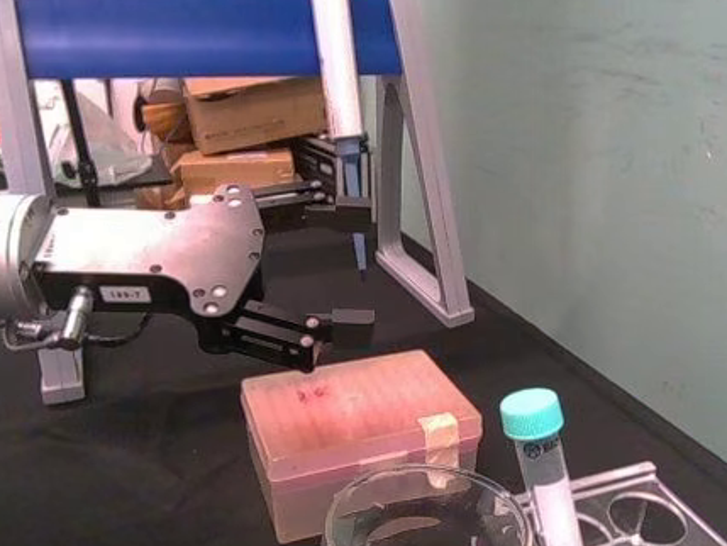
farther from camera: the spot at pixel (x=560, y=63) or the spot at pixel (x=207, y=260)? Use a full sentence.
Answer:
Of the spot at pixel (x=560, y=63) and the spot at pixel (x=207, y=260), the one sitting further away is the spot at pixel (x=560, y=63).
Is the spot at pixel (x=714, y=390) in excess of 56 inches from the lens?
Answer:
no
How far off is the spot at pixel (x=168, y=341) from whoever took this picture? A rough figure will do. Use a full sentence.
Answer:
From the lens, the spot at pixel (x=168, y=341) is about 21 inches away.
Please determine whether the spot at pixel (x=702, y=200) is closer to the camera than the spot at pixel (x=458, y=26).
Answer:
yes
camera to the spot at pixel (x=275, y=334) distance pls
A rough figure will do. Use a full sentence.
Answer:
The distance between the lens and the spot at pixel (x=275, y=334) is 11 inches.
